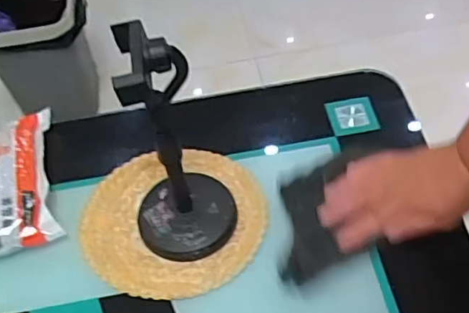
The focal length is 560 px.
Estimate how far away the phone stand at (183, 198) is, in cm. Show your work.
Endpoints: (138, 20), (181, 261)
Real span ≈ 22.6 cm
Span in the image = √((181 - 138)² + (261 - 20)²) = 245 px
Depth = focal length × real span / span in the image = 560 × 22.6 / 245 = 51.7 cm
